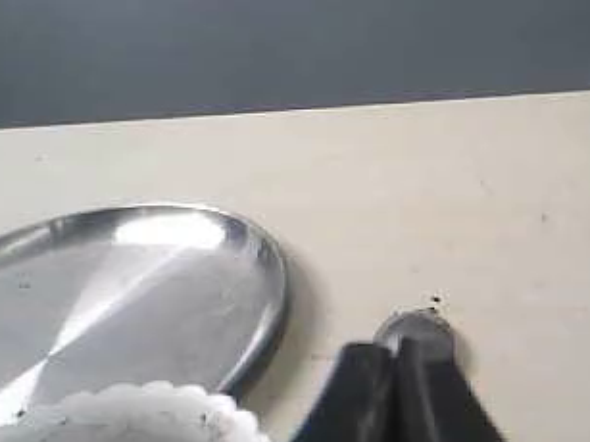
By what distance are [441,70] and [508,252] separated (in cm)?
49.0

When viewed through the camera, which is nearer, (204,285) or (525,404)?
(525,404)

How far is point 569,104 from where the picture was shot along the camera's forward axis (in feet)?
2.069

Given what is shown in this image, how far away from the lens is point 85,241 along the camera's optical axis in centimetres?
59.1

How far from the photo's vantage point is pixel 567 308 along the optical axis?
1.455ft

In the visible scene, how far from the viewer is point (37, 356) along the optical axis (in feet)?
1.639

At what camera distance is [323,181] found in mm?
607

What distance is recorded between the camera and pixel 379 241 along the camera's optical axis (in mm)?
531

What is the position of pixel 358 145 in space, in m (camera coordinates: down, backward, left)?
(-0.052, -0.643, -0.043)

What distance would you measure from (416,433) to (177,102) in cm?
99.9

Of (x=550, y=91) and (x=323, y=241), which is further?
(x=550, y=91)

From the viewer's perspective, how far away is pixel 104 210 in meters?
0.599

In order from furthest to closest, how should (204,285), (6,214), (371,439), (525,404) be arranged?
(6,214)
(204,285)
(525,404)
(371,439)

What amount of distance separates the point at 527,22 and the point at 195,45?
1.161 ft

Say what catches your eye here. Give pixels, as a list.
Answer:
- spoon (419, 333)

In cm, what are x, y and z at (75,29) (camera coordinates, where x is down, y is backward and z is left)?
(-20.8, -105.3, 23.6)

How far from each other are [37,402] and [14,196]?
24.4 cm

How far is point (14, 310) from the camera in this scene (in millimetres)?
543
